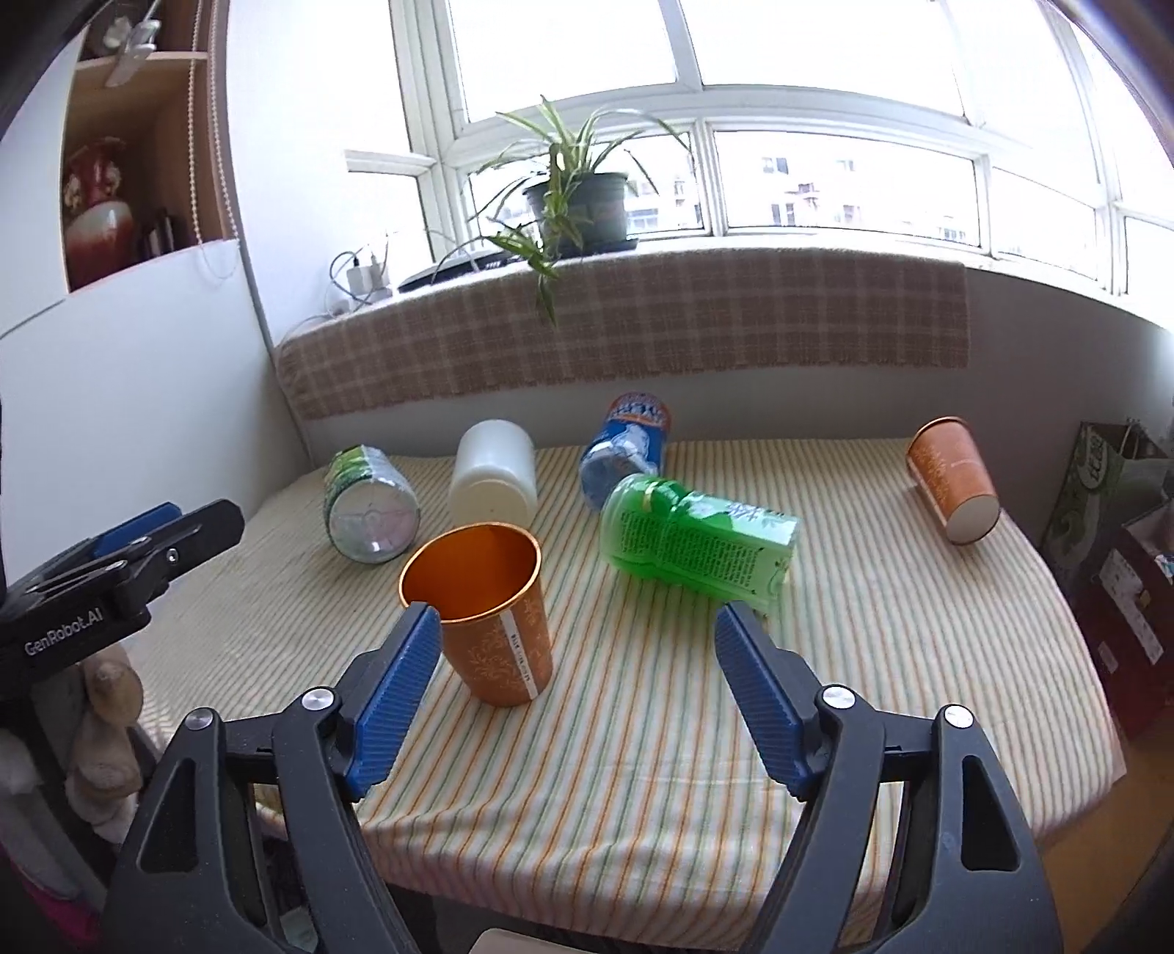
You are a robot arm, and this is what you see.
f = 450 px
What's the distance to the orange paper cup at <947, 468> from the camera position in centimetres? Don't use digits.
twenty-five centimetres
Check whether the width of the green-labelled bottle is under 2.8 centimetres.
nope
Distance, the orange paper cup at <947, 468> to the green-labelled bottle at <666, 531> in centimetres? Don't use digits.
twenty-two centimetres
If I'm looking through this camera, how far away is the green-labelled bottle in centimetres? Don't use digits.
twenty-five centimetres
